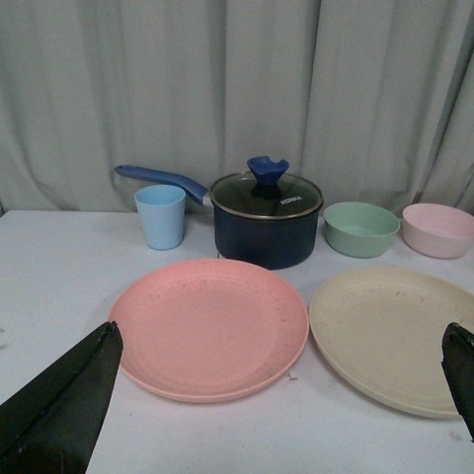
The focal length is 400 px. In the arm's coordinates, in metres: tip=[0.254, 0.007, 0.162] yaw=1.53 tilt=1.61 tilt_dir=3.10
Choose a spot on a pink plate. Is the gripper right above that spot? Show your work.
Pink plate: at (208, 327)
Spot straight below the gripper: below the picture
Gap right in the picture: about -0.034 m
Gap up in the picture: about 0.284 m
Picture right, in the arm's axes = (cos(yaw), sin(yaw)) = (cos(1.53), sin(1.53)) = (0.041, 0.999)
Picture up, in the arm's axes = (-sin(yaw), cos(yaw)) = (-0.999, 0.041)
Move = gap right * picture right + gap up * picture up = -0.034 * (0.041, 0.999) + 0.284 * (-0.999, 0.041) = (-0.285, -0.022) m
Target = tip + move = (0.254, 0.007) + (-0.285, -0.022) = (-0.031, -0.015) m
Distance to move = sqrt((-0.285)^2 + (-0.022)^2) = 0.286 m
Lined up (within 0.02 m)? 0.286 >= 0.02, so no
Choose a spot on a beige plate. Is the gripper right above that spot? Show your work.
Beige plate: at (412, 335)
Spot straight below the gripper: below the picture
Gap right in the picture: about 0.201 m
Gap up in the picture: about 0.271 m
Picture right, in the arm's axes = (cos(yaw), sin(yaw)) = (cos(1.53), sin(1.53)) = (0.041, 0.999)
Picture up, in the arm's axes = (-sin(yaw), cos(yaw)) = (-0.999, 0.041)
Move = gap right * picture right + gap up * picture up = 0.201 * (0.041, 0.999) + 0.271 * (-0.999, 0.041) = (-0.262, 0.212) m
Target = tip + move = (0.254, 0.007) + (-0.262, 0.212) = (-0.008, 0.219) m
Distance to move = sqrt((-0.262)^2 + 0.212^2) = 0.337 m
Lined up (within 0.02 m)? 0.337 >= 0.02, so no
